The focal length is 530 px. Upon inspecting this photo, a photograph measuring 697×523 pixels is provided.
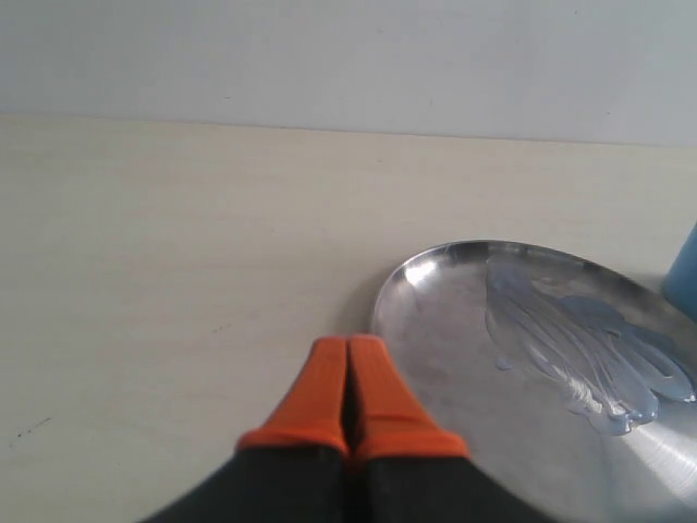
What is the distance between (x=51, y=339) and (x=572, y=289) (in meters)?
0.390

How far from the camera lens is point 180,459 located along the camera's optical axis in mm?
288

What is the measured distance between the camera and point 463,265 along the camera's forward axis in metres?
0.456

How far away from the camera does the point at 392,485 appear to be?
0.066 meters

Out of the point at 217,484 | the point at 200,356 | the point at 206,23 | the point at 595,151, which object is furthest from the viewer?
the point at 595,151

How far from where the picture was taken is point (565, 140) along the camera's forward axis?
0.728 meters

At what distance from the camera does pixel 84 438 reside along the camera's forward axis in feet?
0.959

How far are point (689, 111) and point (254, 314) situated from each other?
0.665 metres

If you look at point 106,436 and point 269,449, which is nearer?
point 269,449

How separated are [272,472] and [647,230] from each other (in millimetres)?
575

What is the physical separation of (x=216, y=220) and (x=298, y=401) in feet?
1.339

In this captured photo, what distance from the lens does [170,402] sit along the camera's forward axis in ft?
1.039

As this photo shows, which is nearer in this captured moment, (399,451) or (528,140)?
(399,451)

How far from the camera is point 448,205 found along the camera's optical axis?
547 millimetres

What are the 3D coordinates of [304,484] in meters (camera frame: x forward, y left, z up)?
(0.065, 0.005, -0.030)

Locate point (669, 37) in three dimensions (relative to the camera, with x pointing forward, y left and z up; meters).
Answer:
(0.660, -0.393, 0.243)

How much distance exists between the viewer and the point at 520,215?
546mm

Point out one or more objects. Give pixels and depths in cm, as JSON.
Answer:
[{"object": "steel plate", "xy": [436, 316], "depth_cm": 40.1}, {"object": "soap", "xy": [588, 349], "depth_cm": 39.2}]
